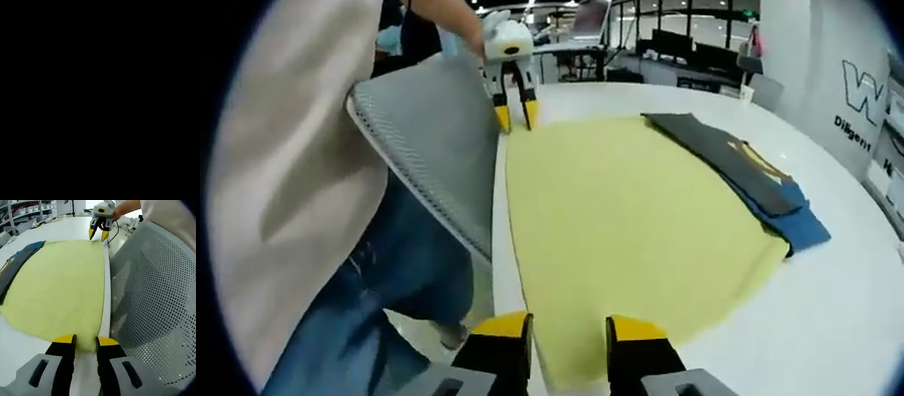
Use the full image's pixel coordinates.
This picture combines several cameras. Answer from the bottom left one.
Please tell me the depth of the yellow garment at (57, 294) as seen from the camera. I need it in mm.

approximately 154 millimetres

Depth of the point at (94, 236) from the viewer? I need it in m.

approximately 0.346 metres

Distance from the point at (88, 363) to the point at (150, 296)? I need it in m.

approximately 0.129 metres

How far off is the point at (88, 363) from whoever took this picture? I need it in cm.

approximately 10.1 centimetres

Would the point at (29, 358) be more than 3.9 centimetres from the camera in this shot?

yes

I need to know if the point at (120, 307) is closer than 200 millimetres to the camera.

yes

